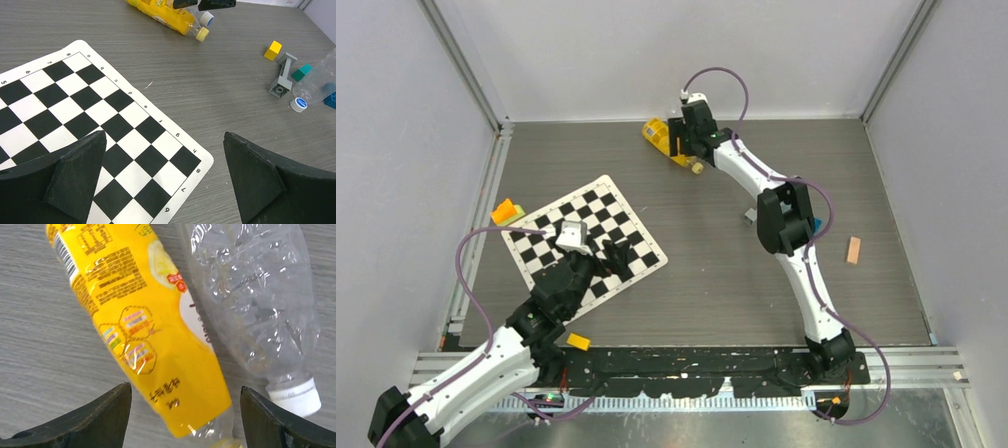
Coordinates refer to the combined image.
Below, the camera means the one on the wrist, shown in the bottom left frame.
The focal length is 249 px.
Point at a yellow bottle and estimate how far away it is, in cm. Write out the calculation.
Pixel: (139, 327)
Endpoints: (119, 366), (200, 317)
Size in pixels = sqrt((200 - 119)^2 + (366 - 317)^2) = 95 px
Actual size: about 6.4 cm
Depth = focal length * actual size / size in pixels = 249 * 6.4 / 95 = 16.8 cm
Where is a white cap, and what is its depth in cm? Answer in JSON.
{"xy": [294, 396], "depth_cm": 16.3}
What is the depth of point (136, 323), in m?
0.158
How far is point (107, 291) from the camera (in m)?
0.158
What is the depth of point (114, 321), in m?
0.158
